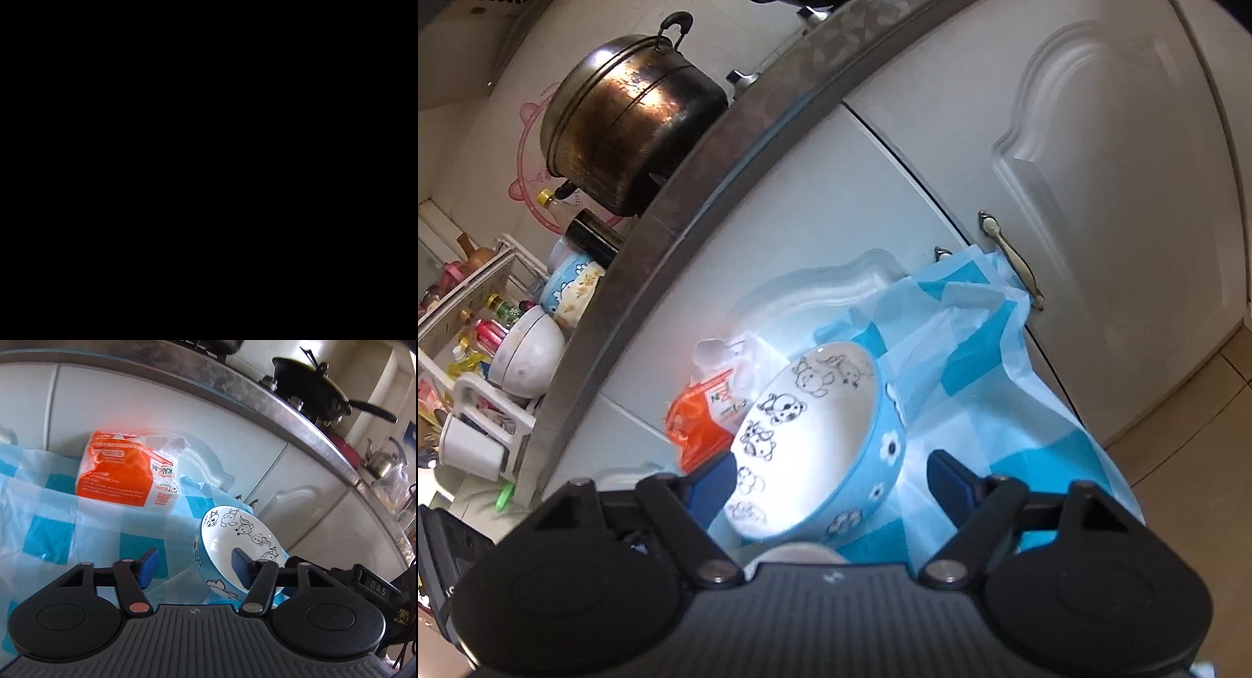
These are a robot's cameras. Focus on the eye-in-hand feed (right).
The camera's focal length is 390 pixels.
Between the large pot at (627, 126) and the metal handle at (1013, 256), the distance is 43.4 cm.
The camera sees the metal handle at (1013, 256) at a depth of 29.9 cm.
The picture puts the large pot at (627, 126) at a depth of 33.9 cm.
